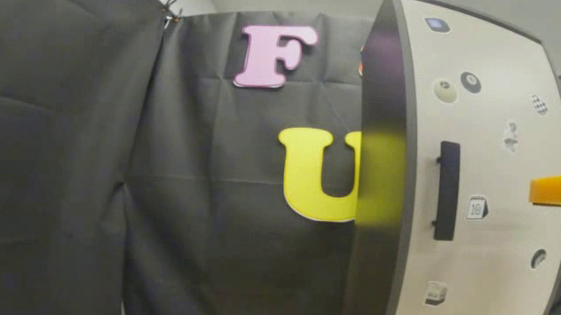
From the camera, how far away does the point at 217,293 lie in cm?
83.8

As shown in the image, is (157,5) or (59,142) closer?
(59,142)

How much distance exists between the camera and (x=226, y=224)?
882 millimetres

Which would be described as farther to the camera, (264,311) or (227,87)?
(227,87)

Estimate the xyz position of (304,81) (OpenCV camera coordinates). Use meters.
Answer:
(0.085, -0.322, 1.011)

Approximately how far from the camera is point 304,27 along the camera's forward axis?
3.539ft

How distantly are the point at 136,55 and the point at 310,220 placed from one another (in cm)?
98.5

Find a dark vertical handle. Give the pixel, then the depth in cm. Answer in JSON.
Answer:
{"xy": [446, 191], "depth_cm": 35.0}

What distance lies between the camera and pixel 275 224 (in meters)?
0.867

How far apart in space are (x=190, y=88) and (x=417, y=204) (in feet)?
3.043

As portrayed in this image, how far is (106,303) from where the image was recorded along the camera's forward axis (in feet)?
2.215

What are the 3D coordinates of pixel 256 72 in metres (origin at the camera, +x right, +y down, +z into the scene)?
(-0.091, -0.371, 1.035)

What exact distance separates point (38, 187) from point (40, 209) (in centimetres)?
6.9

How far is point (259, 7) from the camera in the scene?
2.459 m

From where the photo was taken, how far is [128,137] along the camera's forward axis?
0.945m

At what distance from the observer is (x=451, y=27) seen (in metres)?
0.414

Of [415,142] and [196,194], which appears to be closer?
[415,142]

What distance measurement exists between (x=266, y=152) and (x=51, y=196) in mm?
695
